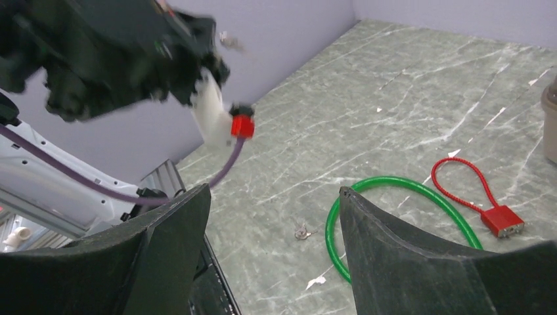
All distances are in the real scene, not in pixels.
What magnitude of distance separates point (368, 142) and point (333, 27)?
486 mm

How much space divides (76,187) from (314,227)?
0.37 m

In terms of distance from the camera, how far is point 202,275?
50.9cm

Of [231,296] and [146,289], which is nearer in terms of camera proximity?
[146,289]

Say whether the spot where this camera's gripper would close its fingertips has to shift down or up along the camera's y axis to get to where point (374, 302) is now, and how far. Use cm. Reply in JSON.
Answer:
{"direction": "down", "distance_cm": 2.8}

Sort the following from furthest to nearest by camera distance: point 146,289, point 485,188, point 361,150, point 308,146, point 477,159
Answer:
point 308,146 → point 361,150 → point 477,159 → point 485,188 → point 146,289

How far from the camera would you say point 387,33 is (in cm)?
75.9

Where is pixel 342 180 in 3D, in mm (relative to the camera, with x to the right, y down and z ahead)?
(107, 43, 516)

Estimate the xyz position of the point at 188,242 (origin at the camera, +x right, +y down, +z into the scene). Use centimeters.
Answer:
(-3.9, 3.5, 11.6)

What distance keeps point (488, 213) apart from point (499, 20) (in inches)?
16.56

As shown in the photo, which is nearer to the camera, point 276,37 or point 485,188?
point 485,188

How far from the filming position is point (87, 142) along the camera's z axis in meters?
0.68

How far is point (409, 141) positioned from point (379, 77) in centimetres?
21.0

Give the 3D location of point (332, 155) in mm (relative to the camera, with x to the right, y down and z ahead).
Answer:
(96, -1, 564)

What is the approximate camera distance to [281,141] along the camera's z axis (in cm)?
65.6

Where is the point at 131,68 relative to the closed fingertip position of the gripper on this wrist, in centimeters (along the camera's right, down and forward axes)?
(-9.6, -7.8, 4.1)

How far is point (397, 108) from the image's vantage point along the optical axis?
1.873 ft

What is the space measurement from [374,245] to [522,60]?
0.63 m

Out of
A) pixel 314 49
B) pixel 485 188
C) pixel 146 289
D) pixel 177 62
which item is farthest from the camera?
pixel 314 49

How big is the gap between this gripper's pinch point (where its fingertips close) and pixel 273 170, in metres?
0.46

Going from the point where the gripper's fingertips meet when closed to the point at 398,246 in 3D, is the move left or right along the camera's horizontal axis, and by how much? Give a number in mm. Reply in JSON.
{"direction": "right", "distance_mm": 35}

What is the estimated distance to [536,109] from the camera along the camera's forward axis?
1.465 feet

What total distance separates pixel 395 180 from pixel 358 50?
0.44 m

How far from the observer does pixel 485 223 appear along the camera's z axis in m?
0.37

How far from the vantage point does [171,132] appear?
0.77m

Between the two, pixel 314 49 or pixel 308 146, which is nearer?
pixel 308 146

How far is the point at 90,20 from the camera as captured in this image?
16.7cm
